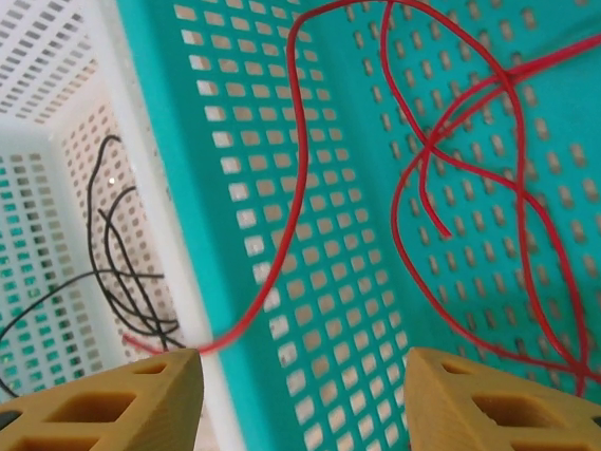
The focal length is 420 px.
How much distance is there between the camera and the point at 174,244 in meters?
0.154

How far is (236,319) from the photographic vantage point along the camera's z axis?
5.64 inches

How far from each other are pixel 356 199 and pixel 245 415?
0.358ft

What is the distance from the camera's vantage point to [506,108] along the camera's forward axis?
0.593 ft

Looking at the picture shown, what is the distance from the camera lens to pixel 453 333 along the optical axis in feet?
0.673

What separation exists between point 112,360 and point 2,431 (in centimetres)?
32.4

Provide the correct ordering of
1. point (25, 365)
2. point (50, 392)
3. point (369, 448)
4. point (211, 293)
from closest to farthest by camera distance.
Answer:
point (50, 392) < point (211, 293) < point (369, 448) < point (25, 365)

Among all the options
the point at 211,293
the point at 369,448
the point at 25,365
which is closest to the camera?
the point at 211,293

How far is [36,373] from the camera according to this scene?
12.60 inches

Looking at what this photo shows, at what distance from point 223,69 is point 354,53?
8.1cm

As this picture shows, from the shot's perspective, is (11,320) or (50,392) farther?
(11,320)

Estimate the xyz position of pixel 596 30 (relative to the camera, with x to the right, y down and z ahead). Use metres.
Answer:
(0.116, -0.077, 0.160)

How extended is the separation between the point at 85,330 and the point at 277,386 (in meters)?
0.266

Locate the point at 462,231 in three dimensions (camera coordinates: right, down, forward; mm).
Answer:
(77, 3, 198)

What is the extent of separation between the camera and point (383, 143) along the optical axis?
0.692 ft

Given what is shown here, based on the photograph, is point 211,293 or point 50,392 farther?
point 211,293

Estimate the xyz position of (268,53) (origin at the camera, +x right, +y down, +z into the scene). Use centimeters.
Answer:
(-1.4, -7.8, 18.7)

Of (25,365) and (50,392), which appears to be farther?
(25,365)

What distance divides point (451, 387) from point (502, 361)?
0.144m

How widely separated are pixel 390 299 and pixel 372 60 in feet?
0.395

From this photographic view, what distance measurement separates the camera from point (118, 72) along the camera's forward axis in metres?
0.159

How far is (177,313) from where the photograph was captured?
0.513ft

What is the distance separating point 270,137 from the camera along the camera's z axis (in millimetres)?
174
